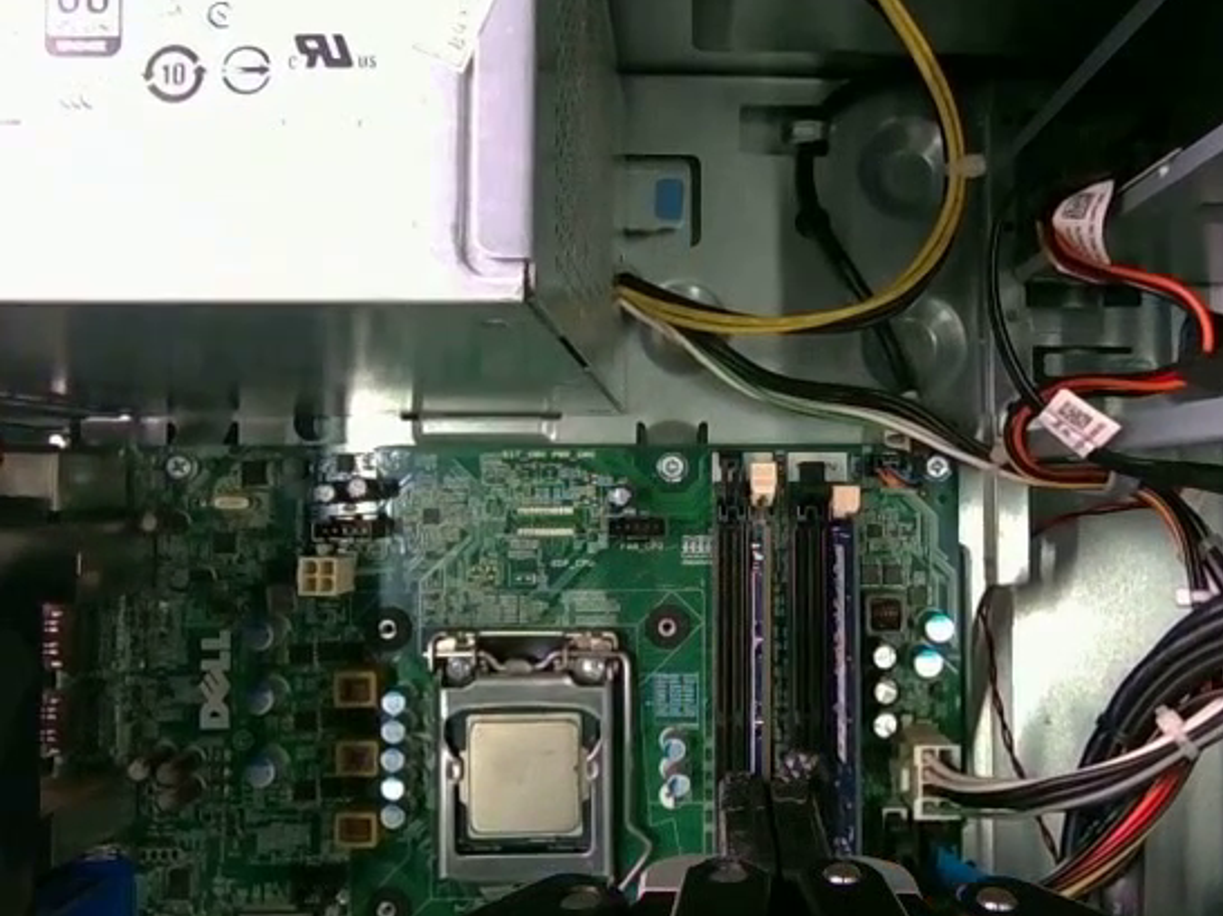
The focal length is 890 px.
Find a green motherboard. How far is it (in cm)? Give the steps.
Position in the image: (355, 648)
Edges: (102, 721), (959, 701)
Size in pixels = √((959 - 102)² + (721 - 701)²) = 857 px
Actual size ≈ 23.1 cm
Distance from the camera = focal length · actual size / size in pixels = 890 · 23.1 / 857 = 24.0 cm
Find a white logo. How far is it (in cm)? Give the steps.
Position in the image: (216, 648)
Edges: (215, 634), (215, 728)
Size in pixels = 728 - 634 = 94 px
Actual size ≈ 2.5 cm
Distance from the camera = focal length · actual size / size in pixels = 890 · 2.5 / 94 = 23.7 cm
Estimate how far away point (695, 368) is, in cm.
25.1
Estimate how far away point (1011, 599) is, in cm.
25.6
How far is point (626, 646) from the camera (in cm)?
24.0
